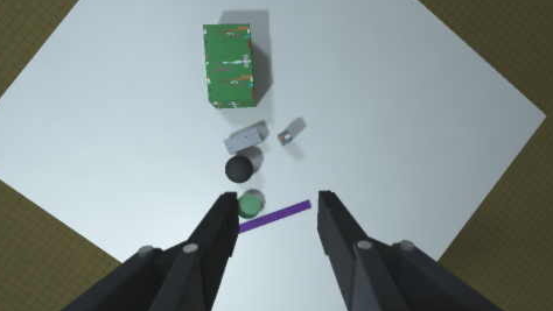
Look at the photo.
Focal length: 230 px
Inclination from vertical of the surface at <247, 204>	89 degrees
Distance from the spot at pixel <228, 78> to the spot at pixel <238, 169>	6.7 inches
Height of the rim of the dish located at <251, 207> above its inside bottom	0.6 inches
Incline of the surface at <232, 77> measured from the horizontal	0 degrees
